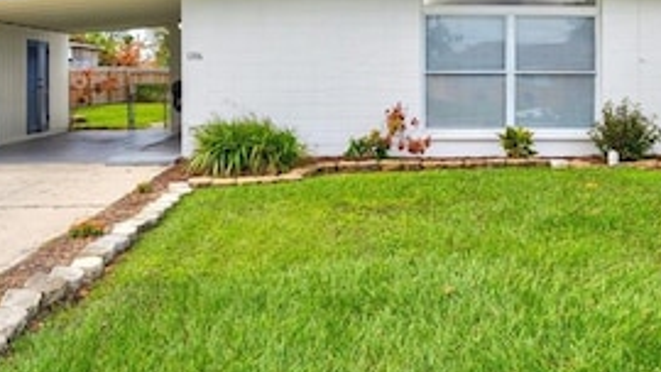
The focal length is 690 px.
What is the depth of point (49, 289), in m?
3.88
